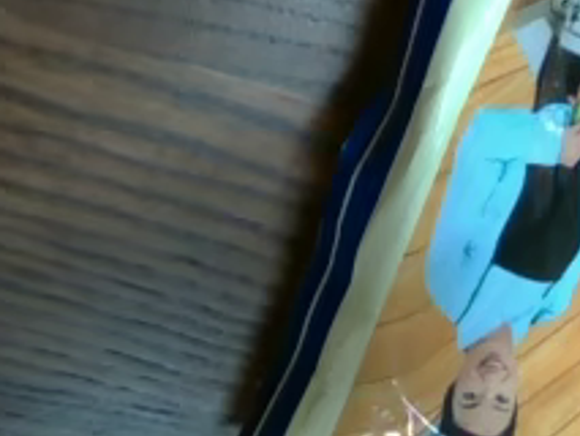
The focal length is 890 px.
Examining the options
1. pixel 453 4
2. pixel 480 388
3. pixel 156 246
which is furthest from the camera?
pixel 156 246

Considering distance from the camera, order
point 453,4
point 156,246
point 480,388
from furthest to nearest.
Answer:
point 156,246
point 480,388
point 453,4

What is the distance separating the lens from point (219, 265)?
0.626 feet

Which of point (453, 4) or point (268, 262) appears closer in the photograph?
point (453, 4)

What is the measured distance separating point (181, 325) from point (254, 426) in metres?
0.027

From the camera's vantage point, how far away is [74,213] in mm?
183

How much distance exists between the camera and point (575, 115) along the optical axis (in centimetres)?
15.2

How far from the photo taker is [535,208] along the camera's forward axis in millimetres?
156

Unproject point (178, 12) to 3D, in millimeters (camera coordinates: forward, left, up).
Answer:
(174, 22, 40)

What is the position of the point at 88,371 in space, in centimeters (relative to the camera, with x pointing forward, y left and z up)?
(19.3, 4.3, -3.3)

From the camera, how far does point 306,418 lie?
0.168 m

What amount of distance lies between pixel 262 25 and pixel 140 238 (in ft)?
0.166

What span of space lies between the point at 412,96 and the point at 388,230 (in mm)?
24

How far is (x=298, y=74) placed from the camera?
7.14 inches

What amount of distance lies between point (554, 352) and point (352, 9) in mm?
79

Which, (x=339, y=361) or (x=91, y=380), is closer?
(x=339, y=361)

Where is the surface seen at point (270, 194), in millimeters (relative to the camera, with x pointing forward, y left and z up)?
(188, 4, 5)

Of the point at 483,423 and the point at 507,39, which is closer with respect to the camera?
the point at 507,39

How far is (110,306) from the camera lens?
0.623 feet

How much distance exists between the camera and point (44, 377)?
0.631ft

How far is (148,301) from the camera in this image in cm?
19.1

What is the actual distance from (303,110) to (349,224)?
0.033m

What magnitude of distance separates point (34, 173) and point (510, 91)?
94 mm
